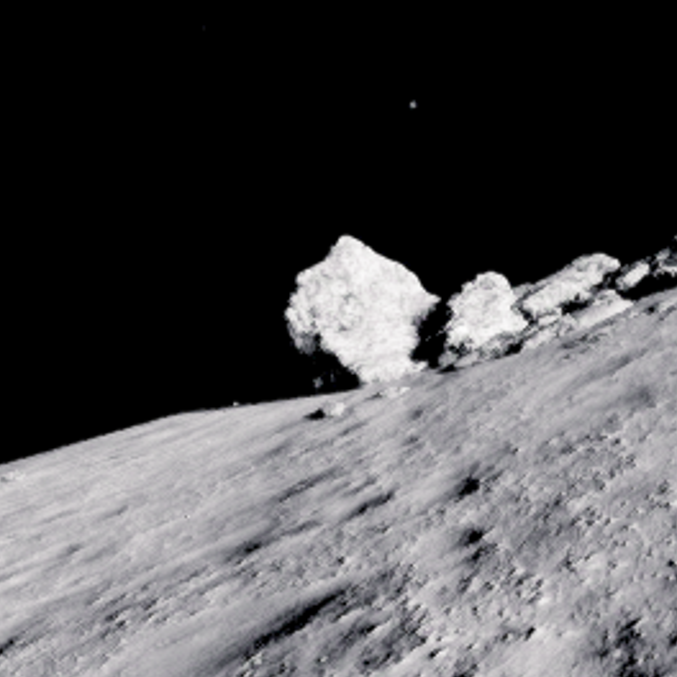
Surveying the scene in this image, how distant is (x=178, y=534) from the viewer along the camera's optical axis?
31.7 ft

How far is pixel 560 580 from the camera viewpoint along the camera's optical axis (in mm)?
4871

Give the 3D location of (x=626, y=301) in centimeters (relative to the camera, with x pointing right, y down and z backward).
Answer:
(491, -62, -1324)

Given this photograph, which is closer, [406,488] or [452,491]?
[452,491]

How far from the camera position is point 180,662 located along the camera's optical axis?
5.74m

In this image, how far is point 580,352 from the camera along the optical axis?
11321 mm

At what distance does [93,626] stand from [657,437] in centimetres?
492

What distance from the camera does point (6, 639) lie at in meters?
7.78

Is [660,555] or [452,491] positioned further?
[452,491]

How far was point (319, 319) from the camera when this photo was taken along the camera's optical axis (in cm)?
1672

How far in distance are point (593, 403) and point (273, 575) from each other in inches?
156

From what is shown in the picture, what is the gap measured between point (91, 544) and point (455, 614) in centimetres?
653

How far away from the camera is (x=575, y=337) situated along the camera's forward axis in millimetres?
12572

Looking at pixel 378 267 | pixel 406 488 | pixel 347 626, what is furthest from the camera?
pixel 378 267

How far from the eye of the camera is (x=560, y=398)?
376 inches

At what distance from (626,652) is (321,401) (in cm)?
1159

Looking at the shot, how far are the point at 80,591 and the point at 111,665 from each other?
2688 millimetres

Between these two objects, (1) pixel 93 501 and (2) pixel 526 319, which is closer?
(1) pixel 93 501

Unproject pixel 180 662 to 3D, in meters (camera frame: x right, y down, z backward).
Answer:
(-0.96, 2.09, -5.74)

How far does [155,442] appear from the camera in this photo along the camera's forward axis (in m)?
16.3

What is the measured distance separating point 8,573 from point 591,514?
711 centimetres

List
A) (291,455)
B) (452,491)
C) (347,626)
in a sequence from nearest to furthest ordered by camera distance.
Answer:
(347,626)
(452,491)
(291,455)

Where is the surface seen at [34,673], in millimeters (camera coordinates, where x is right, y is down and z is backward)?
(-2138, 2421, -6640)
